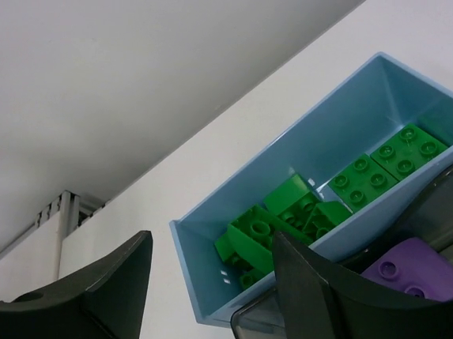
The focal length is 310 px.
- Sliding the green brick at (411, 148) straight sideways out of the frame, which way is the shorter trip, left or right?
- right
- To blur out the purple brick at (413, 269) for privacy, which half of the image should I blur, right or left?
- right
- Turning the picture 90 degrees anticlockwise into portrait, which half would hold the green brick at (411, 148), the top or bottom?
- top
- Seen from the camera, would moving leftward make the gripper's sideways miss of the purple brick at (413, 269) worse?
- yes
